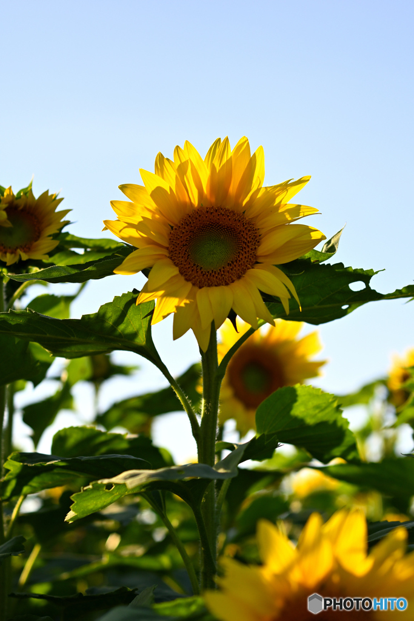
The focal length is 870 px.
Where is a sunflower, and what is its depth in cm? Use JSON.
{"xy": [212, 236], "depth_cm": 77.1}
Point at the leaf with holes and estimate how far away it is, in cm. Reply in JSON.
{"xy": [148, 482], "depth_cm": 65.8}
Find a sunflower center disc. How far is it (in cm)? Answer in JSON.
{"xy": [213, 246], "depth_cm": 77.1}
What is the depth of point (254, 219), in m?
0.75
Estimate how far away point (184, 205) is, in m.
0.75
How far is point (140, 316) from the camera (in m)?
0.76
